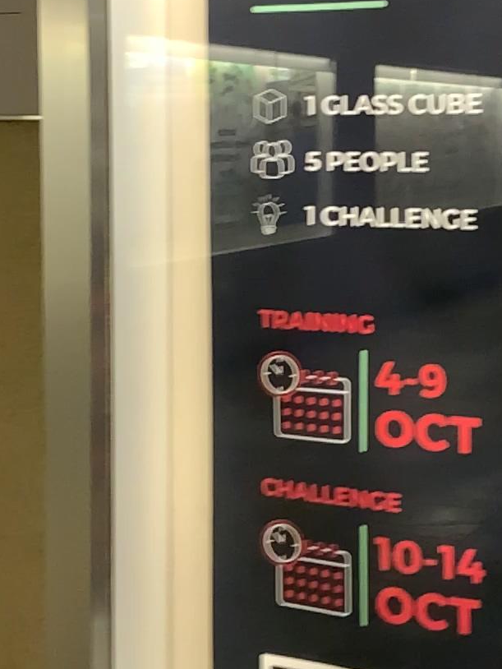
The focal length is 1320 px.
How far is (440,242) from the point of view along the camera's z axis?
109 centimetres

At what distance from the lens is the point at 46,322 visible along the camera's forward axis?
3.63 feet

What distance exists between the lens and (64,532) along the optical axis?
1157 mm

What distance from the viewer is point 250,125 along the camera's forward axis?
1.15m

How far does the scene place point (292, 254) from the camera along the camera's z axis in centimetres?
115

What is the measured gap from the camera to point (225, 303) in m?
1.18
